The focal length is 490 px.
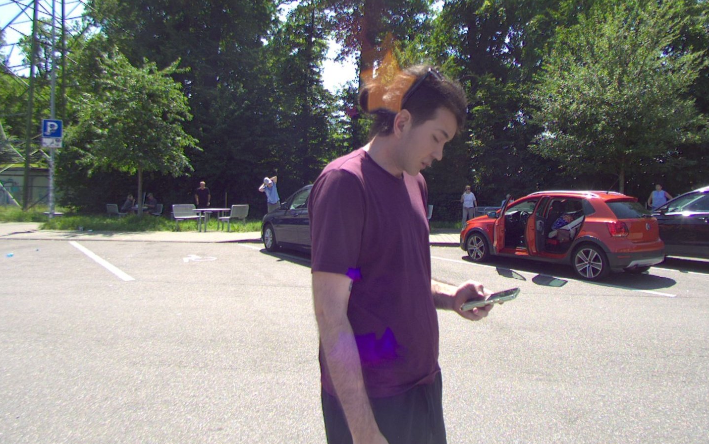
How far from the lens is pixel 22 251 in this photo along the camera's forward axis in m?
11.2

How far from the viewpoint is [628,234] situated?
8.10 m

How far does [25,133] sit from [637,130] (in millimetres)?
35190

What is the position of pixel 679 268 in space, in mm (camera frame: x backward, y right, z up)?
(-9545, 6206, -831)

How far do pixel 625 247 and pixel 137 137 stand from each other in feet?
52.3

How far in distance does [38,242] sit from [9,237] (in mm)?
1764

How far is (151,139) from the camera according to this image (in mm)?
17862

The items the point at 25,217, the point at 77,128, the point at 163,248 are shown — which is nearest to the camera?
the point at 163,248

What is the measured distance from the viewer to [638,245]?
26.5 ft

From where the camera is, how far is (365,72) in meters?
1.41

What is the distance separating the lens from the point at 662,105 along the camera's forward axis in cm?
1503

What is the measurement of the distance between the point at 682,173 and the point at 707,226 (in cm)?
1242

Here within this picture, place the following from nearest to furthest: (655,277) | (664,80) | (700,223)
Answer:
(655,277)
(700,223)
(664,80)

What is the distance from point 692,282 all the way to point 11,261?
12.3 m

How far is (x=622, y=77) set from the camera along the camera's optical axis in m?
16.7

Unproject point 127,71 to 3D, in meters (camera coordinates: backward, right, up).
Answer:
(-17.25, -8.16, 5.19)

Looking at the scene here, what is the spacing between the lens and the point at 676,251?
989 centimetres

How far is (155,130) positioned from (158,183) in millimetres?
12514

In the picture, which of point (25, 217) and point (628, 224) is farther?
point (25, 217)

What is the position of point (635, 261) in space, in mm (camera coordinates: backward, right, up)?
(-8027, 4521, -599)

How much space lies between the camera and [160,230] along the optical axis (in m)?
16.2

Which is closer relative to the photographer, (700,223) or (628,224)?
(628,224)

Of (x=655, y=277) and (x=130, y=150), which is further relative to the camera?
(x=130, y=150)
